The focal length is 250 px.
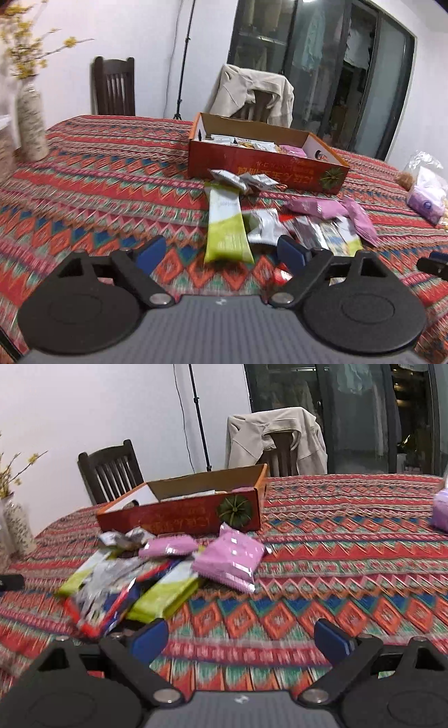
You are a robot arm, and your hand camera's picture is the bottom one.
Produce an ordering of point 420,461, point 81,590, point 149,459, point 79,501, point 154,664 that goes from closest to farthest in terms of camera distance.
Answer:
1. point 154,664
2. point 81,590
3. point 79,501
4. point 149,459
5. point 420,461

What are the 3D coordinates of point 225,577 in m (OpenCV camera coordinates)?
(0.001, 0.034, 0.279)

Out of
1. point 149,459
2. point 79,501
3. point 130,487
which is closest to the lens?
point 79,501

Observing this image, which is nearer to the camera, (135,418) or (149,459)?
(135,418)

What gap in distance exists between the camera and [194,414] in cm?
173.7

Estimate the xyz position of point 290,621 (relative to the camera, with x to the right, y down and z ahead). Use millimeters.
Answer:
(61, 70, 223)

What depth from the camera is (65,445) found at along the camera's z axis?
85.3cm

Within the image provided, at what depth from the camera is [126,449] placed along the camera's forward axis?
4.040ft

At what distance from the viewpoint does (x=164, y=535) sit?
1.476 feet

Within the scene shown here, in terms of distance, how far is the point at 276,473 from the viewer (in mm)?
1342

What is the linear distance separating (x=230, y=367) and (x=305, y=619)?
202.1cm

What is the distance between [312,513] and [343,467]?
193.0 centimetres

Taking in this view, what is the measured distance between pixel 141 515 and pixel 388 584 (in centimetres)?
40.3

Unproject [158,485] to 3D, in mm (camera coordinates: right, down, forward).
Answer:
(-175, -162, 652)

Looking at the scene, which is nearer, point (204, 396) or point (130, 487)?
point (130, 487)

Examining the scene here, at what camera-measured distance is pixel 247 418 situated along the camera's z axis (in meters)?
1.235

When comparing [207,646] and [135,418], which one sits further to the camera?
[135,418]

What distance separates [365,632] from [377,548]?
15.5 cm

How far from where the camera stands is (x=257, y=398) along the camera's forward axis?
180.3cm

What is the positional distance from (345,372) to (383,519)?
2264 mm

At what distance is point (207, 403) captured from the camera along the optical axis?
5.655 feet

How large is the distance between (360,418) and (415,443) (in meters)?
1.617

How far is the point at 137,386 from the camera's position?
4.194 ft
